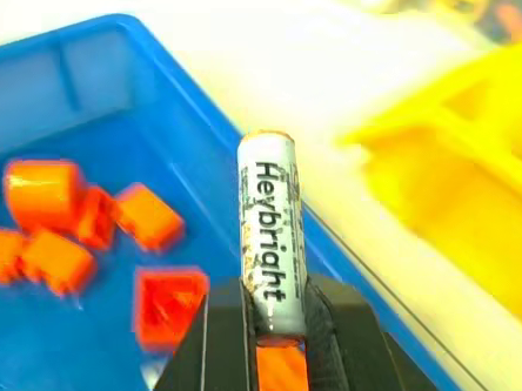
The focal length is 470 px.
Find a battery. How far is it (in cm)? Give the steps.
Position in the image: (269, 230)
Edge pixels: (240, 235), (302, 233)
Size in the image = √((302 − 240)² + (235 − 233)²) = 62 px
Physical size ≈ 1.4 cm
Distance from the camera = focal length × physical size ÷ size in the image = 470 × 1.4 ÷ 62 = 10.6 cm
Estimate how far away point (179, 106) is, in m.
0.242
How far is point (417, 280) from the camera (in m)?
0.237
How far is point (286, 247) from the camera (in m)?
0.101
